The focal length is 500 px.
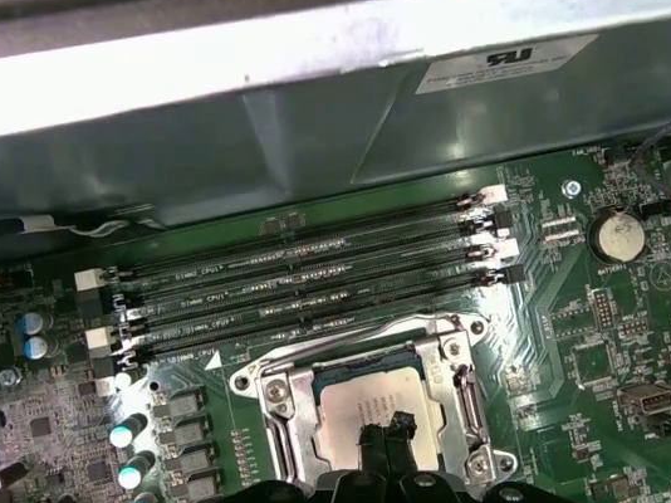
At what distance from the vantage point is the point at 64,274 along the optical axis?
0.628 ft

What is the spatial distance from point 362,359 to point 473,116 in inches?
4.08

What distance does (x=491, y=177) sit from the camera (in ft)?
0.663

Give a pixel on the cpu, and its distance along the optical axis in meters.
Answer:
(375, 411), 0.188 meters

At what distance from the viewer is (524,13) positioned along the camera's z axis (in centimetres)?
4.8

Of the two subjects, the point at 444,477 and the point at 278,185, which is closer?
the point at 444,477

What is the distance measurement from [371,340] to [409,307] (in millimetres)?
20

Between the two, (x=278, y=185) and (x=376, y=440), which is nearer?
(x=376, y=440)

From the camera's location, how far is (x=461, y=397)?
0.192 meters

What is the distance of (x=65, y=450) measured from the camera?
0.619 ft

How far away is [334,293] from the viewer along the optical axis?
0.195m

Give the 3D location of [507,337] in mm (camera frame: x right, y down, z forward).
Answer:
(70, 35, 200)

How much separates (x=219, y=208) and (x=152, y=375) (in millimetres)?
69

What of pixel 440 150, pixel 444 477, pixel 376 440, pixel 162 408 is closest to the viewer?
pixel 444 477

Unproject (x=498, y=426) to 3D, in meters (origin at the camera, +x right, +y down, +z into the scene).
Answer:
(0.066, 0.071, 0.198)

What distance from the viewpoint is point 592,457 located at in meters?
0.201

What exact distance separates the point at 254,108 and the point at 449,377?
0.140 m

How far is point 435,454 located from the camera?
18.9cm
